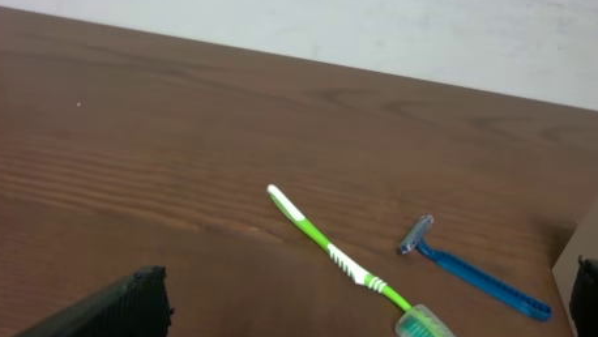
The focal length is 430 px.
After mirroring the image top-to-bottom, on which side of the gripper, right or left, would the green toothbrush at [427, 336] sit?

Right.

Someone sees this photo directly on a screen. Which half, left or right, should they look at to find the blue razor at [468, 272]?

Right.

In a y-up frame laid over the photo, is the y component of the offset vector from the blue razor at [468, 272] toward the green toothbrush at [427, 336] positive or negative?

Negative.

